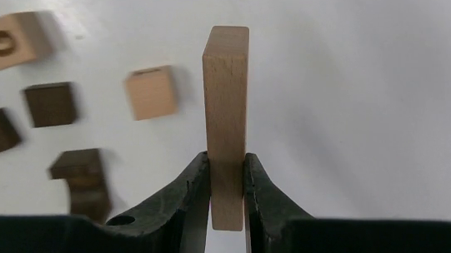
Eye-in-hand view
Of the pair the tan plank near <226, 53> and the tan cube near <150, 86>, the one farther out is the tan cube.
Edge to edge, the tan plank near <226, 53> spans 0.015 m.
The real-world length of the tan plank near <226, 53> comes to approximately 0.093 m.
